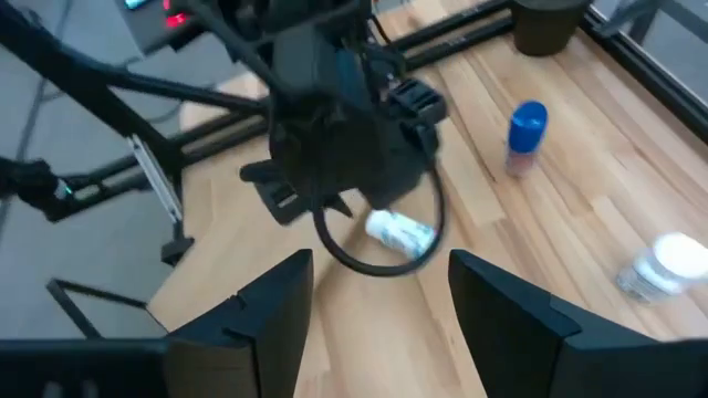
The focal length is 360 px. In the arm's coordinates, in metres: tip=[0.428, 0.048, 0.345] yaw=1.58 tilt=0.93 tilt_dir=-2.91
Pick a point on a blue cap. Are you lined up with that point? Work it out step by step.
Blue cap: at (529, 117)
Spot straight below the gripper: (453, 371)
Offset right in the image ≈ 0.128 m
Offset up in the image ≈ 0.257 m
Image right, in the arm's axes = (cos(yaw), sin(yaw)) = (cos(1.58), sin(1.58)) = (-0.009, 1.000)
Image up, in the arm's axes = (-sin(yaw), cos(yaw)) = (-1.000, -0.009)
Move = offset right × image right + offset up × image up = 0.128 × (-0.009, 1.000) + 0.257 × (-1.000, -0.009) = (-0.258, 0.126) m
Goal = tip + move = (0.428, 0.048) + (-0.258, 0.126) = (0.170, 0.174) m
Distance to move = √((-0.258)² + 0.126²) = 0.287 m
Lined up (within 0.02 m)? 0.287 ≥ 0.02, so no
